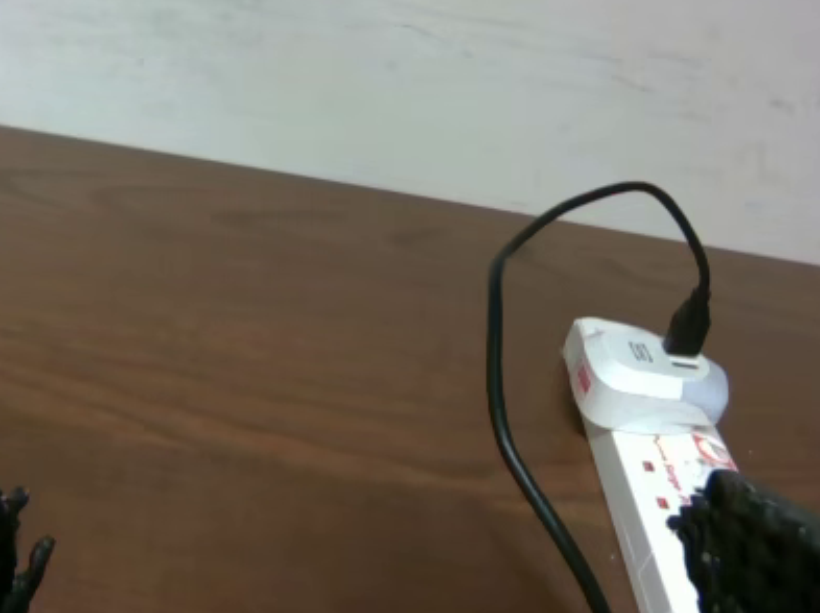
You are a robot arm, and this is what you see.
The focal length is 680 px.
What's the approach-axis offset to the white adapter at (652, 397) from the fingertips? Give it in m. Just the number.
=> 0.206
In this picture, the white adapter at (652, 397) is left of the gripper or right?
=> right
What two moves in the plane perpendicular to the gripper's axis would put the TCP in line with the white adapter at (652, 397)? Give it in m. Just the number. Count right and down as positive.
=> 0.150, 0.108
